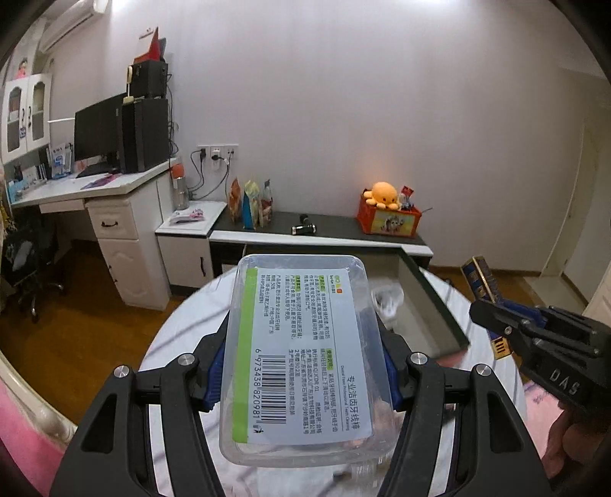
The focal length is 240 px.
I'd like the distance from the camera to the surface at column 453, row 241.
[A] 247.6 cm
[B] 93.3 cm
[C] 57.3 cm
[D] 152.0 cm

D

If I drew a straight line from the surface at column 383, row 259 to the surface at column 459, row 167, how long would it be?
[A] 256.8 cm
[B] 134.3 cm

B

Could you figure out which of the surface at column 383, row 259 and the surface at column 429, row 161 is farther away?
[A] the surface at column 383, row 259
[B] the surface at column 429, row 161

B

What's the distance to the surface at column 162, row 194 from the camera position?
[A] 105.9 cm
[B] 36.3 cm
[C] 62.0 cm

A

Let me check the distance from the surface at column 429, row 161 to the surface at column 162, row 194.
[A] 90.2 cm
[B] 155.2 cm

B

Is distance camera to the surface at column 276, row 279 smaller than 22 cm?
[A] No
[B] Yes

B

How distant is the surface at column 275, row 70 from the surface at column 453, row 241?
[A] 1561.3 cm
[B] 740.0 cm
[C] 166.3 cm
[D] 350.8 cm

C

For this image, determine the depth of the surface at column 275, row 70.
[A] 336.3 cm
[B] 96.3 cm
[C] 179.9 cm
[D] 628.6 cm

B

